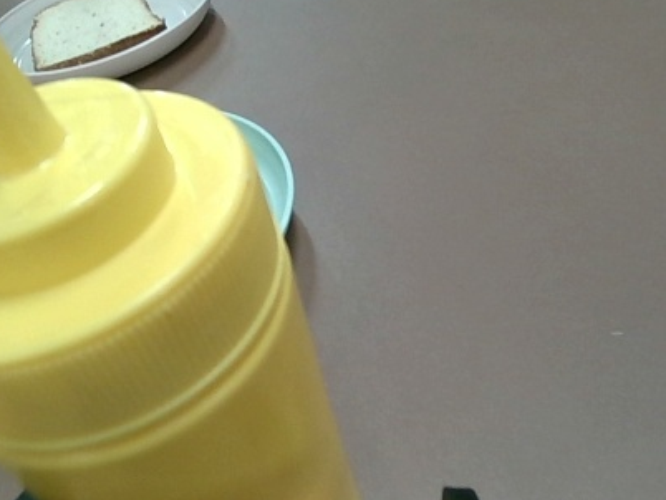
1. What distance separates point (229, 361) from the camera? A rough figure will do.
About 93 mm.
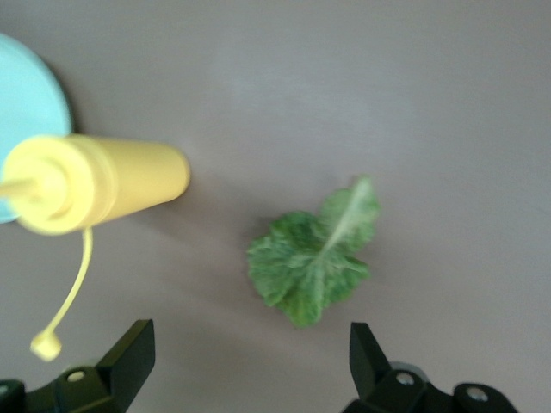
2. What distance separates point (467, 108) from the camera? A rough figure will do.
About 325 mm.
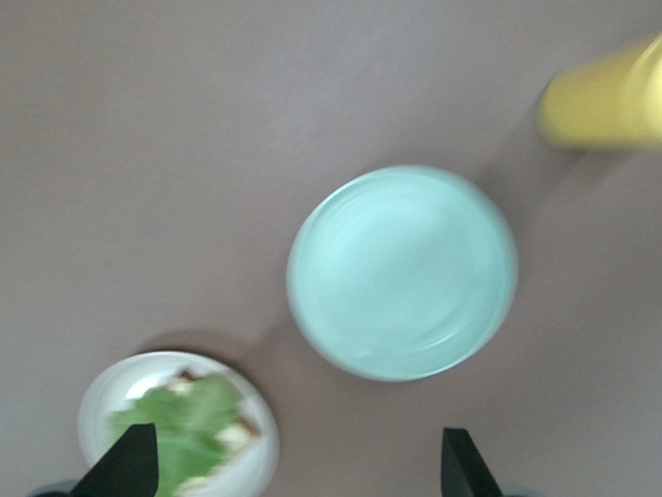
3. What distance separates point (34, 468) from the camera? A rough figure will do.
About 551 mm.
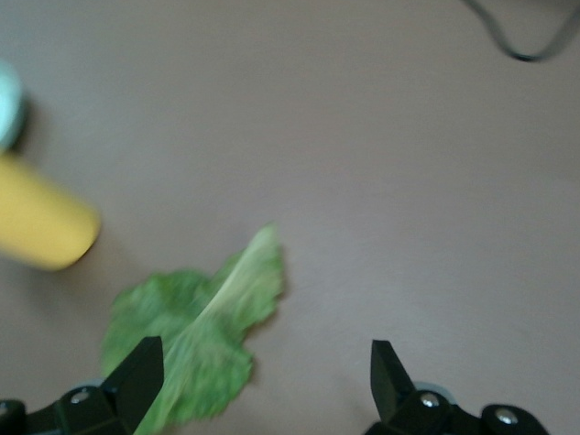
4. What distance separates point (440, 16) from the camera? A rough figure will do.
About 357 mm.
